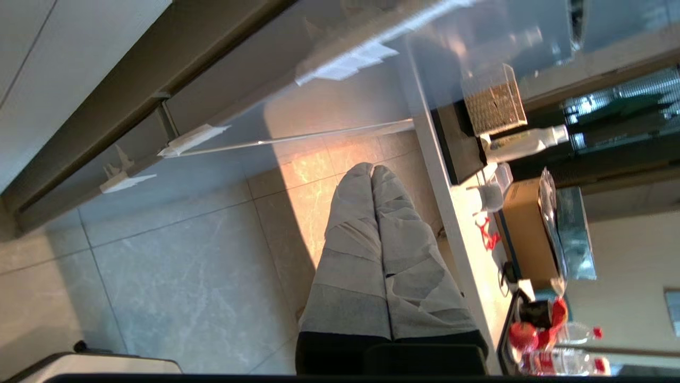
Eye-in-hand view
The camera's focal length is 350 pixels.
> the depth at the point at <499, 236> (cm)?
107.2
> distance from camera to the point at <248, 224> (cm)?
138.8
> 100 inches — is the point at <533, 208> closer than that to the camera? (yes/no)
yes
